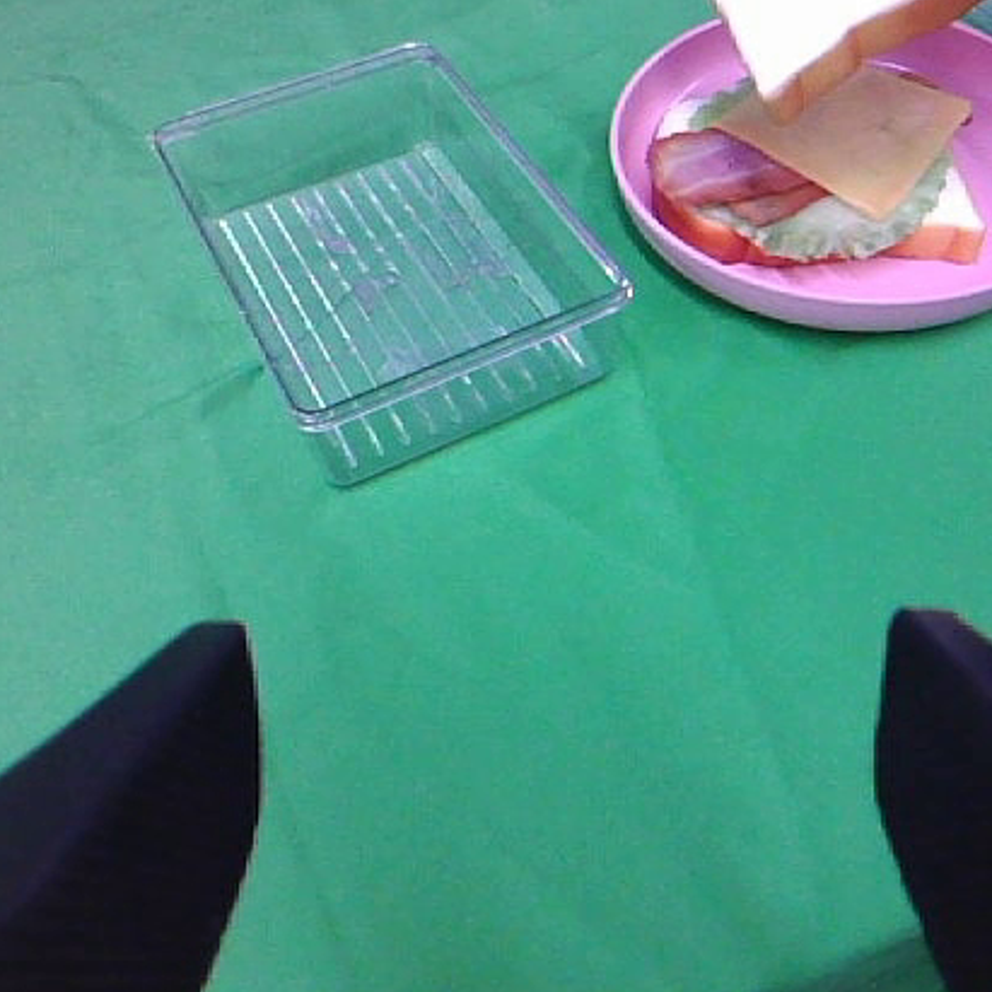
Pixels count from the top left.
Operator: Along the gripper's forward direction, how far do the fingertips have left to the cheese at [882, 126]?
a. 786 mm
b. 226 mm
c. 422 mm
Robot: c
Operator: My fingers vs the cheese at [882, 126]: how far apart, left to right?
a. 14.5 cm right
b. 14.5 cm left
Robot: a
